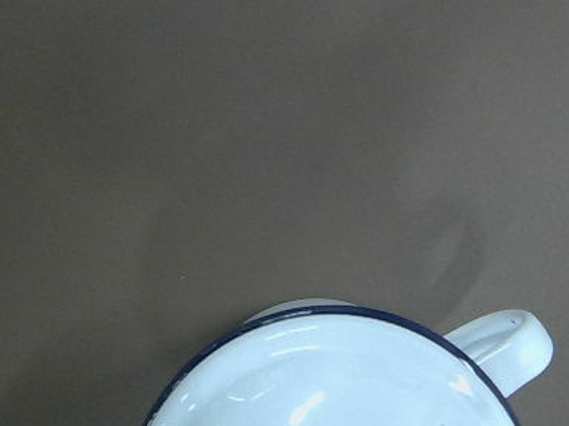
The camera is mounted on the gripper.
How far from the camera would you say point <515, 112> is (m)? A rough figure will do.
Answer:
That's 0.28 meters.
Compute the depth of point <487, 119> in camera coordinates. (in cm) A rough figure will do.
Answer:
28 centimeters from the camera.
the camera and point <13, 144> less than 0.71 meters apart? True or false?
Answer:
true
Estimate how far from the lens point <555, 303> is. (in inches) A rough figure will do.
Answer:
I'd say 11 inches.
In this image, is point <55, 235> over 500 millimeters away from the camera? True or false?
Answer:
false
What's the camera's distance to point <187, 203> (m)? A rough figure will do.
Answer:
That's 0.28 meters.
